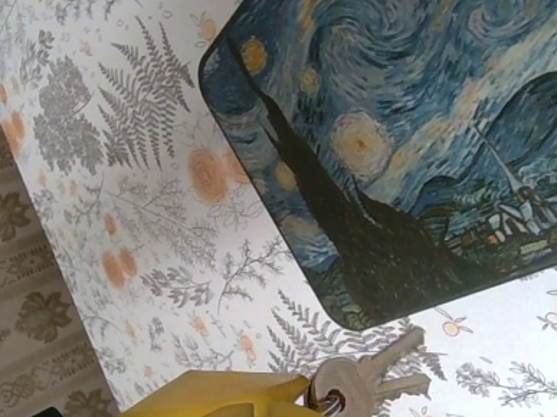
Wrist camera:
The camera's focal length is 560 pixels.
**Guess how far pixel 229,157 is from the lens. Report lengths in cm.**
The depth is 36.3 centimetres.

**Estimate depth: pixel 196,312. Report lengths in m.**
The camera is 0.459 metres from pixel 196,312.

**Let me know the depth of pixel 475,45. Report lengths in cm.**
Its depth is about 15.2 centimetres.

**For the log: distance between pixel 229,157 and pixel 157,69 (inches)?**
roughly 3.4 inches

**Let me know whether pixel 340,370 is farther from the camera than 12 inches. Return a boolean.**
false

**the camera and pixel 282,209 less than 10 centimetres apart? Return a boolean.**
false

